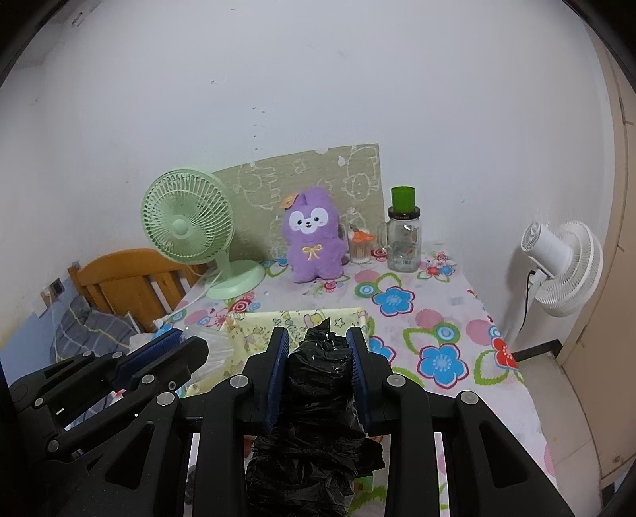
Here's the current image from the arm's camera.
Is the point at <309, 279> or is the point at <117, 317> the farther one from the camera?
The point at <117, 317>
Is the point at <292, 150> more in the foreground than the point at <393, 407>? Answer yes or no.
No
Depth reading at the point at <355, 104> (centimeters)?
47.5 centimeters
